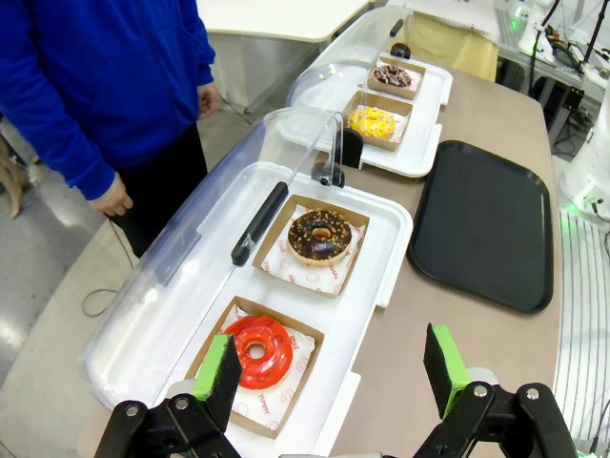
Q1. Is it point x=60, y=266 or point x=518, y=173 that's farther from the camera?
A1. point x=60, y=266

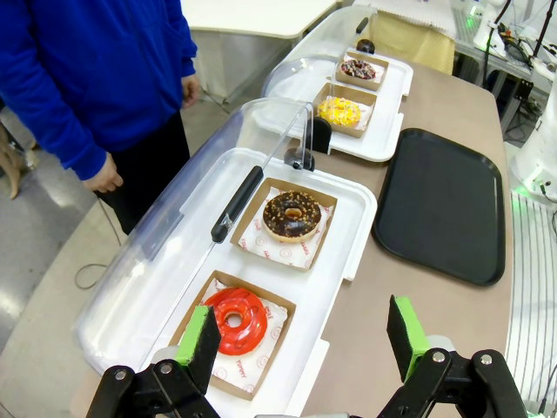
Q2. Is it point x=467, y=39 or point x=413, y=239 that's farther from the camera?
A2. point x=467, y=39

